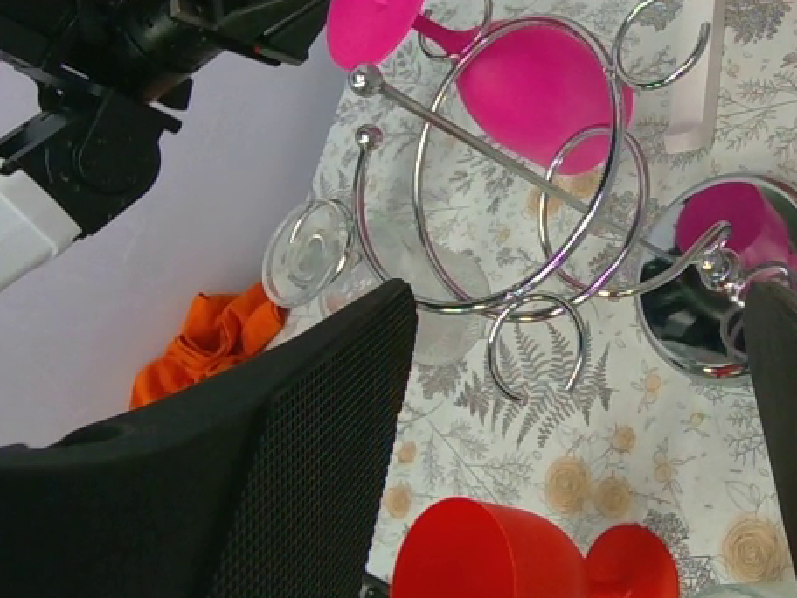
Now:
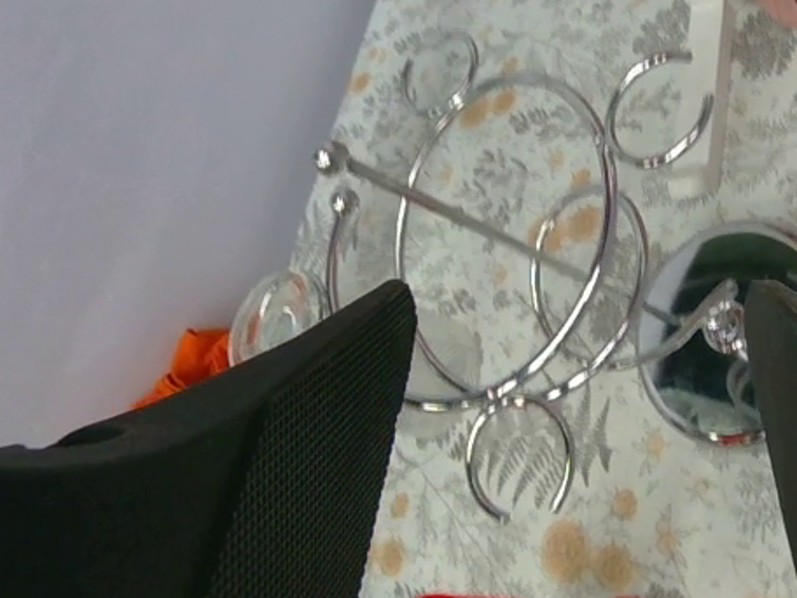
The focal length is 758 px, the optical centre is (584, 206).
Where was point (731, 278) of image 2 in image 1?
[724, 220]
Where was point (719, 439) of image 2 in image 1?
[712, 372]
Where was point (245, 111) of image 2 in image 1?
[254, 85]
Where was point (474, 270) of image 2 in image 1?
[479, 229]
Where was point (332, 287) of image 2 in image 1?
[360, 215]
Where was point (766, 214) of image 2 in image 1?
[757, 167]
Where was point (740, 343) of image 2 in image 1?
[733, 288]
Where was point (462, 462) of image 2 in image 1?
[468, 408]
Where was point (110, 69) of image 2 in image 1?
hidden
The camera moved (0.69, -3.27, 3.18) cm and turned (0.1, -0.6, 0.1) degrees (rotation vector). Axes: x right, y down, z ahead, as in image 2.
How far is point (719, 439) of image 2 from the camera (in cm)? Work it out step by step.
Match in image 1: (712, 372)
Lens distortion: small
Corrected for the turn = (712, 372) rotated by (-0.1, 0.6, -0.1) degrees = (721, 373)
Disparity in y = 373 - 439 = -66 px
Pixels from centre = 373 - 206 = 167 px
Depth = (focal length * move down - pixels from centre * move ahead) / disparity = (758 * (-3.27) - 167 * 3.18) / (-66) = (-2478.66 - 531.06) / (-66) = -3009.72 / (-66) = 45.6 cm
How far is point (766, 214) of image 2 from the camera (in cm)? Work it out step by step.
Match in image 1: (757, 167)
Lens distortion: small
Corrected for the turn = (757, 167) rotated by (-0.1, 0.6, -0.1) degrees = (765, 168)
Disparity in y = 168 - 214 = -46 px
Pixels from centre = 168 - 206 = -38 px
Depth = (focal length * move down - pixels from centre * move ahead) / disparity = (758 * (-3.27) - (-38) * 3.18) / (-46) = (-2478.66 - (-120.84)) / (-46) = -2357.82 / (-46) = 51.3 cm
